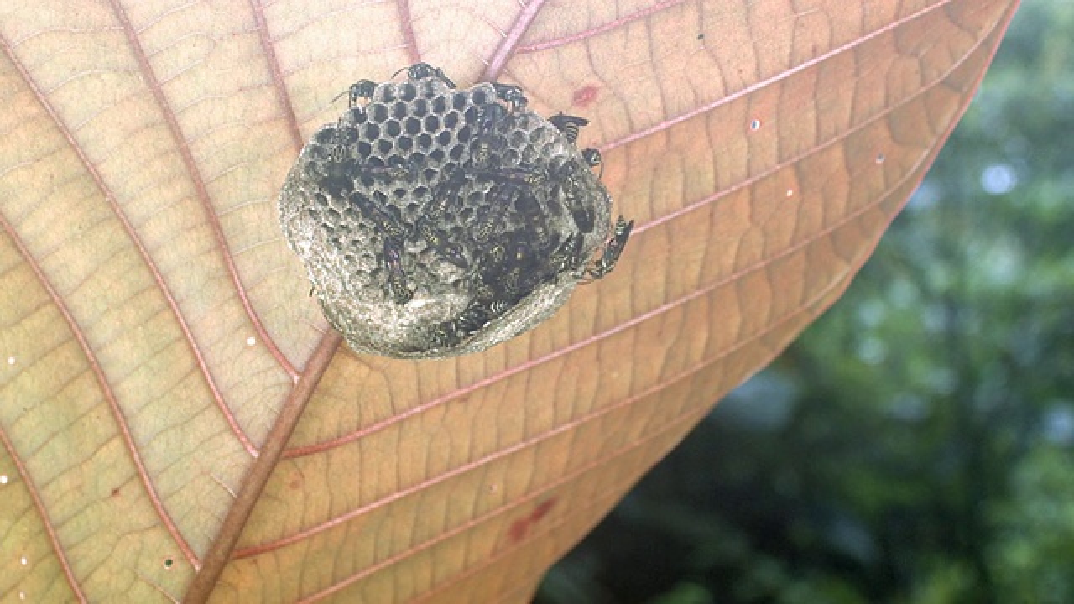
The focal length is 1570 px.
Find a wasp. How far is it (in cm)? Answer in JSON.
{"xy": [611, 249], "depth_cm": 22.3}
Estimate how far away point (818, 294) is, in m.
0.242
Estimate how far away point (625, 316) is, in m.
0.233
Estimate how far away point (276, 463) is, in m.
0.220
